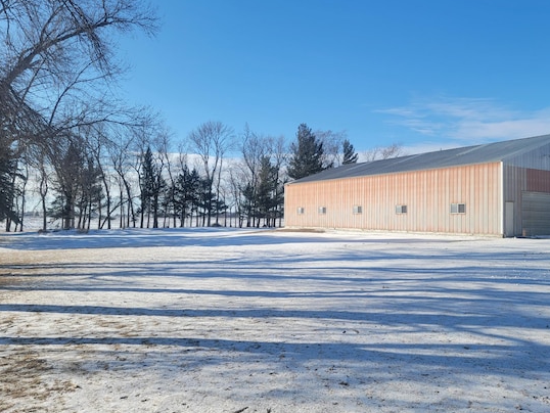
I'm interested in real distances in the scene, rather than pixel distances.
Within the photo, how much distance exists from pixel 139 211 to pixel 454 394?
5343 cm

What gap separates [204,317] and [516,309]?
4310mm

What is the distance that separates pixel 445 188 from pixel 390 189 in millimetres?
4349

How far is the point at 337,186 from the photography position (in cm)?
3216

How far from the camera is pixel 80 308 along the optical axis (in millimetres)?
6510

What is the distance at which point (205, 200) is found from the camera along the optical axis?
177 feet

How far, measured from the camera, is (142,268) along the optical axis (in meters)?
11.9

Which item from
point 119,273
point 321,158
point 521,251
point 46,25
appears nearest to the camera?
point 46,25

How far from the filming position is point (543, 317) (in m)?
5.11

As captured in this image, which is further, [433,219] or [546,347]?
[433,219]

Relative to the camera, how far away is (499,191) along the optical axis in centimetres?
2093

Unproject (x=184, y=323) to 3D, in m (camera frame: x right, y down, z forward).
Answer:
(-1.17, 1.52, 5.32)

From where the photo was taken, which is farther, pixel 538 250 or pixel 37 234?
pixel 37 234

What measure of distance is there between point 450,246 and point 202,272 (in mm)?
10310

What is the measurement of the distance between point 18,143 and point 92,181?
199 cm

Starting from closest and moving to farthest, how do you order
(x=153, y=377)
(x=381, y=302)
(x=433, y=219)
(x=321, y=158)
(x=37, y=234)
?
(x=153, y=377) → (x=381, y=302) → (x=433, y=219) → (x=37, y=234) → (x=321, y=158)

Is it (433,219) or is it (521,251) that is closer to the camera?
(521,251)

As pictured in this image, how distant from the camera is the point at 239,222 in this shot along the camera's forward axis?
59935 millimetres

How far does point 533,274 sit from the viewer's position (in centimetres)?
851

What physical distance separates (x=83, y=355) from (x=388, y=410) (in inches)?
119

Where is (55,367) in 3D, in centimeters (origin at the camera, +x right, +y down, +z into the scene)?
(-200, 147, 378)

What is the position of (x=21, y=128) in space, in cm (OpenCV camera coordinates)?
(-412, -128, 672)

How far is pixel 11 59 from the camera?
7787mm
